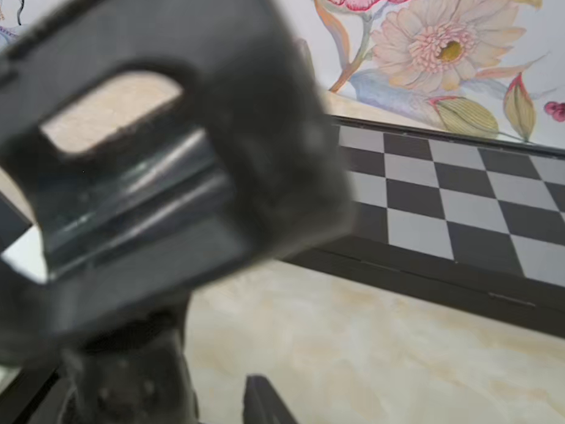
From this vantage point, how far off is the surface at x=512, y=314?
Somewhere near 31.0 centimeters.
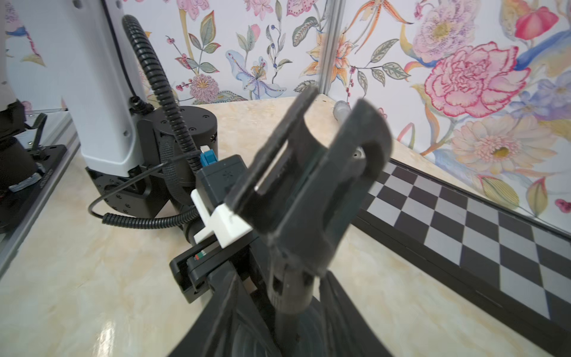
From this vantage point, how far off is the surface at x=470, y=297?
Somewhere near 23.0 centimeters.
